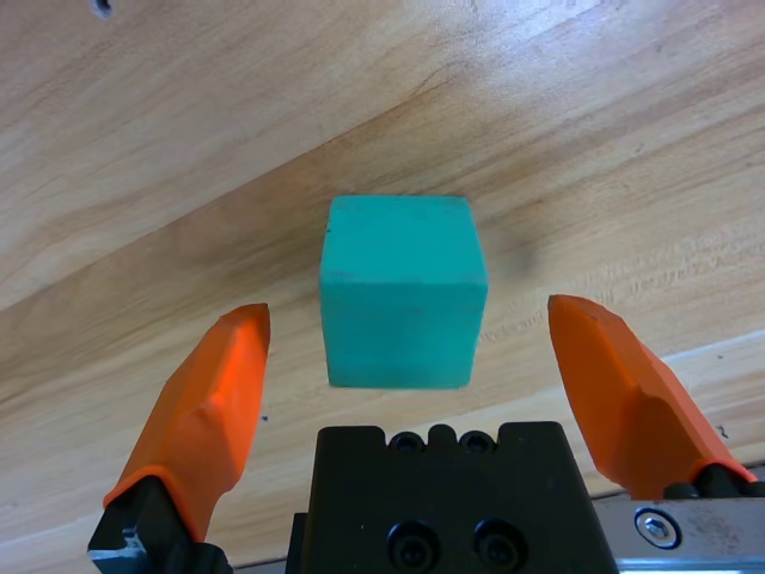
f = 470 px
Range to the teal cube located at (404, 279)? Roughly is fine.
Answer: The camera is separated from the teal cube located at (404, 279) by 111 mm.
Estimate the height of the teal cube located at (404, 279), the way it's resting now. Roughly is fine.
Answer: The teal cube located at (404, 279) stands 41 mm high.
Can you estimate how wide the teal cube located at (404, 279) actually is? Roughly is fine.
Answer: The breadth of the teal cube located at (404, 279) is about 39 mm.
